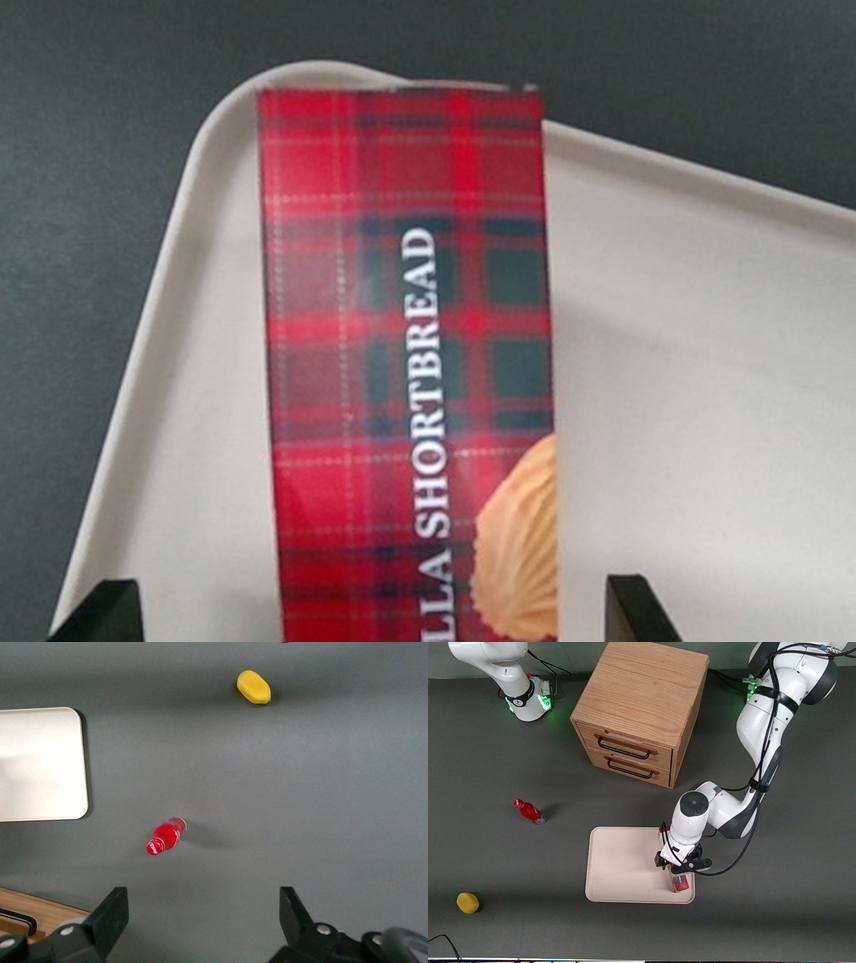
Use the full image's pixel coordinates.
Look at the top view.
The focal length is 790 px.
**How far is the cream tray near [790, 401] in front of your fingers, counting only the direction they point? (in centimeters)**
6.4

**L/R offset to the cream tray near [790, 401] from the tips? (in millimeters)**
right 115

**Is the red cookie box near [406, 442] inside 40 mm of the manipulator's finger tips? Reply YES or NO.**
NO

